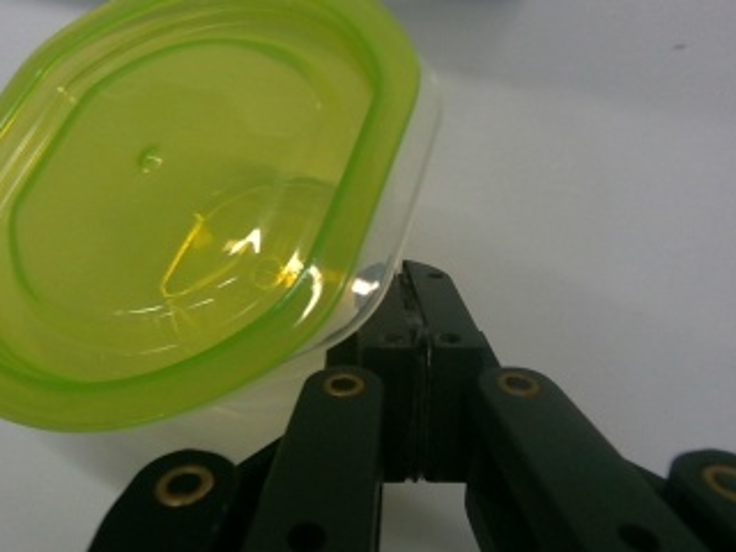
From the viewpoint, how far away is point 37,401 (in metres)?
0.137

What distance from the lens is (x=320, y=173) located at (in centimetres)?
15.8

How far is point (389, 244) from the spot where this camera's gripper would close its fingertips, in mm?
30

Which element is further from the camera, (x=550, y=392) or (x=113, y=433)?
(x=113, y=433)

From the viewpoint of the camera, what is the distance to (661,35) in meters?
0.159

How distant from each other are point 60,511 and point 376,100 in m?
0.156

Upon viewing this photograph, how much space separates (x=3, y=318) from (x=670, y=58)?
228 millimetres

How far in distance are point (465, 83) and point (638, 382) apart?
10.6cm

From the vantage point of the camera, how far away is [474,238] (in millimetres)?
147

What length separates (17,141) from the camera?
7.56 inches

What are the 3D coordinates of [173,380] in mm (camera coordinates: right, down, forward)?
(-50, 27, 128)

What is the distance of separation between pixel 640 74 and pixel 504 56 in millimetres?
42

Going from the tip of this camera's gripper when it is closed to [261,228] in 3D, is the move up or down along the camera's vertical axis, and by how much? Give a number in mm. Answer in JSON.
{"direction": "up", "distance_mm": 21}

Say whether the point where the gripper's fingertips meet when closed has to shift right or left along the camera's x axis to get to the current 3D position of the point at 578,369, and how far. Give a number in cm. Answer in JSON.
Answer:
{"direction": "right", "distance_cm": 4.8}

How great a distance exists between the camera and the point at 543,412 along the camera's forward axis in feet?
0.213

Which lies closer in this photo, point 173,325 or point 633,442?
point 633,442

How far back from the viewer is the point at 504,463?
6.1 centimetres

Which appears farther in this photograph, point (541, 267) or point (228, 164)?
point (228, 164)

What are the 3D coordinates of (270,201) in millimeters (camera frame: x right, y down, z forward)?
(-31, -24, 159)

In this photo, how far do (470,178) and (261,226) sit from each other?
6.6 cm

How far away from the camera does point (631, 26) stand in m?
0.162

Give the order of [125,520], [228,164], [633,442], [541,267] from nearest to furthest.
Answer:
1. [125,520]
2. [633,442]
3. [541,267]
4. [228,164]

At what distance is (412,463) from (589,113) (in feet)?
0.407

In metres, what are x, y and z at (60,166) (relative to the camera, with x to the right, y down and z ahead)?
(-0.115, -0.041, 0.183)

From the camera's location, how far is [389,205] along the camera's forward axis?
0.481 feet

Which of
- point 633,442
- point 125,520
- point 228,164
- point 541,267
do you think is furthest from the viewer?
point 228,164

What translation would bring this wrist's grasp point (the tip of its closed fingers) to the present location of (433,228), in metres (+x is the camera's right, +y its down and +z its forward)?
(0.013, -0.020, 0.037)
